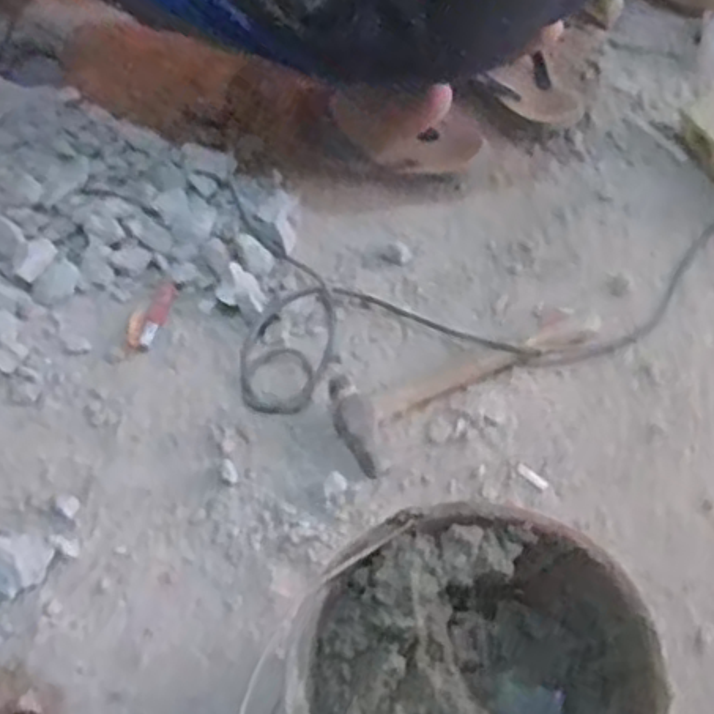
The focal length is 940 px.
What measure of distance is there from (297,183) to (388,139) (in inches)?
4.60

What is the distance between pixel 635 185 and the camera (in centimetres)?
105.8

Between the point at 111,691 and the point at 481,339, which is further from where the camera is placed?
the point at 481,339

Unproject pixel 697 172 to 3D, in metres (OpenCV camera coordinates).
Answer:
(0.390, -0.211, 1.073)

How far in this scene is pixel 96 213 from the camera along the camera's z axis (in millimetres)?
986

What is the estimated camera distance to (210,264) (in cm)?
97.8

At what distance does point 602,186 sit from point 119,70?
622 millimetres

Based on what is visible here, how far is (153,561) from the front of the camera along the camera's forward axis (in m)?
0.817

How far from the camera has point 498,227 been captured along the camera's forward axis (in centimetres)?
101.7

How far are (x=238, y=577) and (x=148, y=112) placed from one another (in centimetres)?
65.2

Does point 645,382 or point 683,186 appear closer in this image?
point 645,382

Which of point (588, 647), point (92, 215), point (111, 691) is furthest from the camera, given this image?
point (92, 215)

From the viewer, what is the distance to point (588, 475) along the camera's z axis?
34.20 inches

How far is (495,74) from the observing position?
1121 mm

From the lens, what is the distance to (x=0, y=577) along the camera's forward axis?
0.793 m

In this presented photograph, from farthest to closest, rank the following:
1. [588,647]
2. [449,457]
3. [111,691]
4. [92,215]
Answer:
[92,215]
[449,457]
[111,691]
[588,647]

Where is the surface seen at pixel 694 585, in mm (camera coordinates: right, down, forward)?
(289, 196, 802)

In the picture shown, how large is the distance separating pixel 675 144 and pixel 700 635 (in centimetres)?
58.2

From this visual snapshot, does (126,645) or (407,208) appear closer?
(126,645)

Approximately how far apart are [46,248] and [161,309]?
0.448 ft

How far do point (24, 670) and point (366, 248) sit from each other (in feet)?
1.720

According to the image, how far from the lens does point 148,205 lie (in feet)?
3.294

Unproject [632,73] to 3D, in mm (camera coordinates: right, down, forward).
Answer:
(342, -351, 1165)
